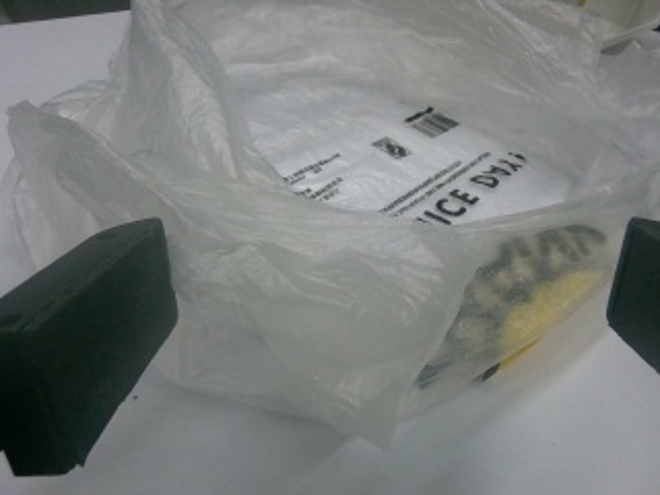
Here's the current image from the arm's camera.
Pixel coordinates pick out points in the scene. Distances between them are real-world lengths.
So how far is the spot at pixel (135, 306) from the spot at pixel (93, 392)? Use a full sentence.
The distance of the spot at pixel (135, 306) from the spot at pixel (93, 392) is about 15 mm.
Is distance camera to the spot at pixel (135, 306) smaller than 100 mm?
yes
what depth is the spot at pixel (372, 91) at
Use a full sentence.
From the viewpoint of this photo, the spot at pixel (372, 91) is 318 mm away.
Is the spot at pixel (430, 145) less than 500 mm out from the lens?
yes
